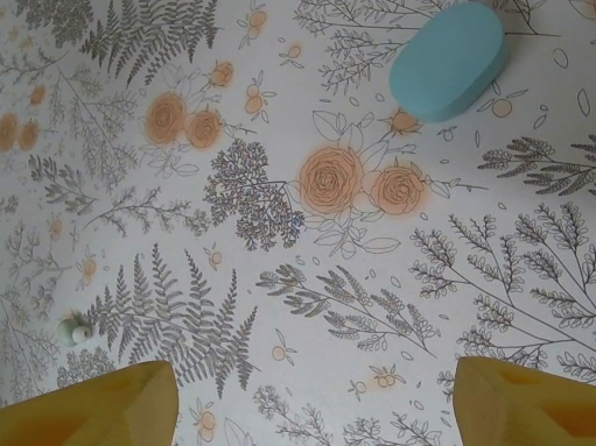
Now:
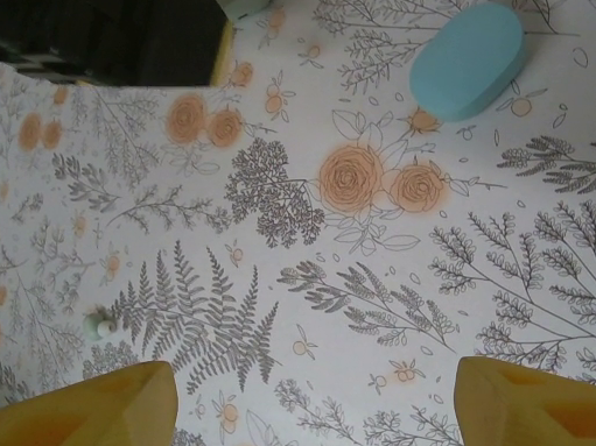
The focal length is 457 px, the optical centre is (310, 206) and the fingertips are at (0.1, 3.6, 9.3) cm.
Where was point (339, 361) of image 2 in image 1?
[319, 367]
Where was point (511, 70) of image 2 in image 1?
[491, 70]
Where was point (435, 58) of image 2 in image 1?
[416, 59]
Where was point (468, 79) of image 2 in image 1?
[449, 80]
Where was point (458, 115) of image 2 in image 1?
[439, 116]
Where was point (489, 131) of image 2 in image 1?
[470, 132]
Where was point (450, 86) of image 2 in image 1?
[431, 87]
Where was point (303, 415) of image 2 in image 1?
[282, 422]
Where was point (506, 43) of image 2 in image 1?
[487, 43]
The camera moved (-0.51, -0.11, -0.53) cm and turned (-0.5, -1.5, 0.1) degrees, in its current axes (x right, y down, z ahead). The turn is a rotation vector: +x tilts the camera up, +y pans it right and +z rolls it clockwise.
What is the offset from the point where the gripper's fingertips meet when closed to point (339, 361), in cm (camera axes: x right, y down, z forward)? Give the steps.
Match in image 1: (319, 367)
Lens distortion: small
Without the rotation = (319, 367) rotated by (0.5, 1.5, -0.1) degrees = (331, 363)
Parallax in x = 331 − 339 = -8 px, too small to triangulate
Depth by eye ≈ 25.5 cm
Right of the camera = (x − centre x) × depth / focal length = (339 − 310) × 25.5 / 457 = 1.6 cm
Down from the camera = (y − centre y) × depth / focal length = (361 − 206) × 25.5 / 457 = 8.6 cm
Offset = (right, down, depth) − fingertips = (1.6, 8.6, 25.5) − (0.1, 3.6, 9.3) = (1.5, 5.0, 16.2) cm
Is that point where the fingertips would close? no
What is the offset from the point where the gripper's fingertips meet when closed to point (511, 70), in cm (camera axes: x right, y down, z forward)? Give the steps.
Match in image 1: (491, 70)
Lens distortion: small
Without the rotation = (491, 70) rotated by (0.5, 1.5, -0.1) degrees = (505, 64)
Parallax in x = 505 − 511 = -6 px, too small to triangulate
Depth by eye ≈ 21.4 cm
Right of the camera ≈ 9.5 cm
Down from the camera ≈ -6.5 cm
Offset = (right, down, depth) − fingertips = (9.5, -6.5, 21.4) − (0.1, 3.6, 9.3) = (9.4, -10.1, 12.1) cm
Is that point where the fingertips would close? no
